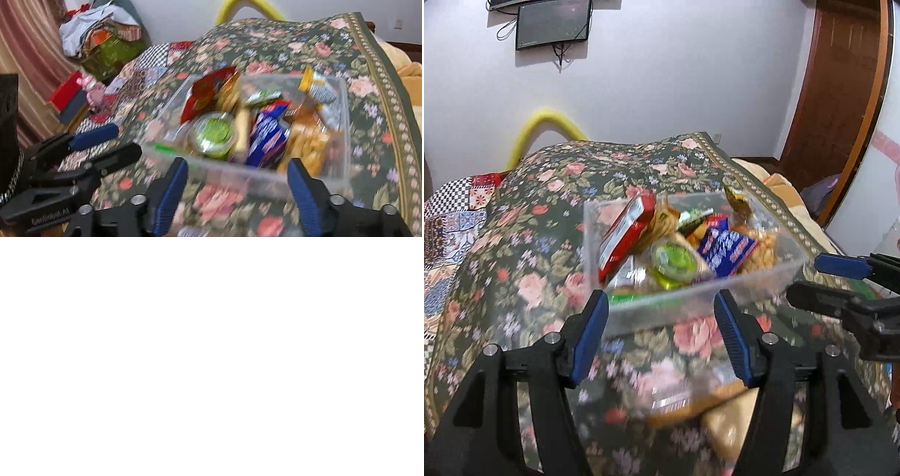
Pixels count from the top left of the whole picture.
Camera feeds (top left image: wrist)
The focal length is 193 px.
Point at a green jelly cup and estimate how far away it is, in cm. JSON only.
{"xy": [214, 132], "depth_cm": 23.2}
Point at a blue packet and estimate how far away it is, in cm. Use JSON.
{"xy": [267, 132], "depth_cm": 20.5}
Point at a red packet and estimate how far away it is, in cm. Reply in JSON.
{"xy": [208, 92], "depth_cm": 25.6}
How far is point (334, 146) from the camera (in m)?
0.175
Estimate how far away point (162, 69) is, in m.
0.872
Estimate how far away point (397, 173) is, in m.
0.168
